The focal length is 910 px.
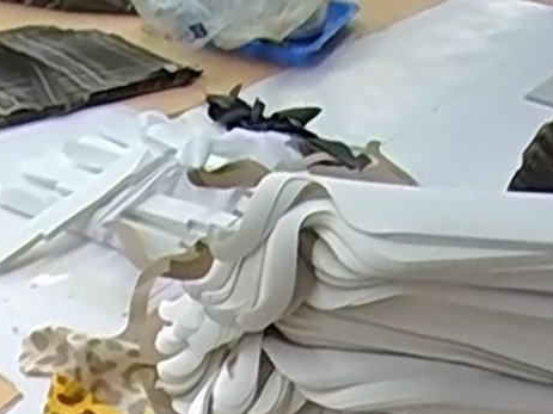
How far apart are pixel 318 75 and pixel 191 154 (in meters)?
0.543

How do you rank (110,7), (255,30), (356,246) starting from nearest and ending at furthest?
1. (356,246)
2. (255,30)
3. (110,7)

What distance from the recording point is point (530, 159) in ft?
2.671

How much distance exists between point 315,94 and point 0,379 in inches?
31.76

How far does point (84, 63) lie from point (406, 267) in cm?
72.5

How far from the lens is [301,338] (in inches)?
24.25

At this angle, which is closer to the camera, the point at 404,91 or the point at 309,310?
the point at 309,310

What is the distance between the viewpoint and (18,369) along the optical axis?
657 millimetres

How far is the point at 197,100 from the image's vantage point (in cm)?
110.0

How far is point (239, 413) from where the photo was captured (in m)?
0.596

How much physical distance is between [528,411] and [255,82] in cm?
70.1

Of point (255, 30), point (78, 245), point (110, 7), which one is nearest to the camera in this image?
point (78, 245)

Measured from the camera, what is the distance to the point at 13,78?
1100mm

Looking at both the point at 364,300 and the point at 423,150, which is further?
the point at 423,150

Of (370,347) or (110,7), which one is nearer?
(370,347)

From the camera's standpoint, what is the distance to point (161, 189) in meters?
0.830

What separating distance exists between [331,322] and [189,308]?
3.94 inches

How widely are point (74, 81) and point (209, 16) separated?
0.209m

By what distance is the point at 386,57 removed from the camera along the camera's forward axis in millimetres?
1379

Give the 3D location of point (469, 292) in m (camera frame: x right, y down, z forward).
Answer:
(0.119, 0.053, 0.570)

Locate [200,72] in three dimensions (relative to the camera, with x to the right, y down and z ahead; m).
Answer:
(-0.099, -0.174, 1.175)

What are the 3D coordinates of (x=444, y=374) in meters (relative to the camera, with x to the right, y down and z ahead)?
(0.109, 0.109, 0.598)

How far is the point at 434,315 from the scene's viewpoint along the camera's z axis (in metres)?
0.577
